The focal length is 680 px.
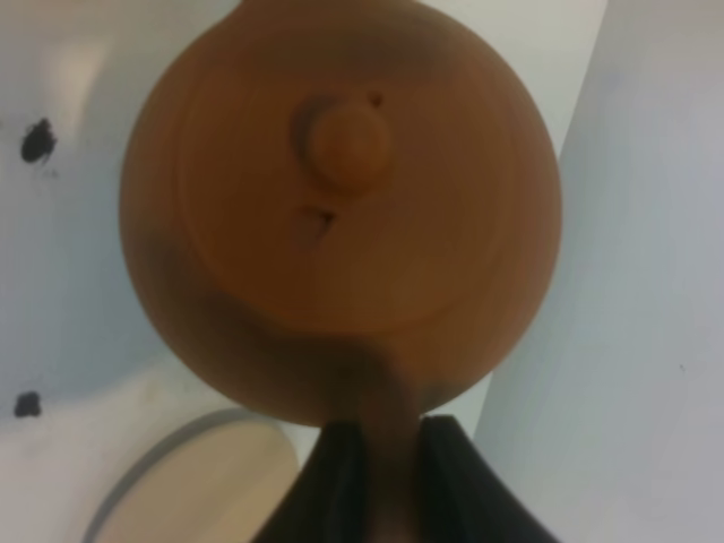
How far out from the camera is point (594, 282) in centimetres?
47.1

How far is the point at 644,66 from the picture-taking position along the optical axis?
44.2cm

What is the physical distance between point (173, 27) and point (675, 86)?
34.8cm

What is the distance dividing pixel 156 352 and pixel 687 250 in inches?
13.67

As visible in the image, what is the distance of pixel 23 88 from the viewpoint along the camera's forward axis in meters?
0.180

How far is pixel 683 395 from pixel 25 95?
421 mm

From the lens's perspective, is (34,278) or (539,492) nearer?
(34,278)

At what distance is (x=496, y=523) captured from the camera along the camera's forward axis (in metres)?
0.082

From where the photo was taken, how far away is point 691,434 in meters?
0.448

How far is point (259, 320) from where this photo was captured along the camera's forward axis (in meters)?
0.138

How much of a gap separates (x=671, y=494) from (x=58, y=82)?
443mm

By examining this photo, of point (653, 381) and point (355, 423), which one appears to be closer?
point (355, 423)

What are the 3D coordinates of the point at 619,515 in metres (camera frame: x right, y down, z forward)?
(0.180, 0.166, 0.477)

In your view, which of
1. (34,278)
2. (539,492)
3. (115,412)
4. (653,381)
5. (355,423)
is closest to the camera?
(355,423)

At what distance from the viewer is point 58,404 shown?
0.222 metres

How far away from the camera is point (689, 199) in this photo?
439 mm

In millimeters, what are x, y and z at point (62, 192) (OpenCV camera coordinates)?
(-85, -24, 198)

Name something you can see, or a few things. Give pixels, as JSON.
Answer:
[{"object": "teapot", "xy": [339, 204]}]
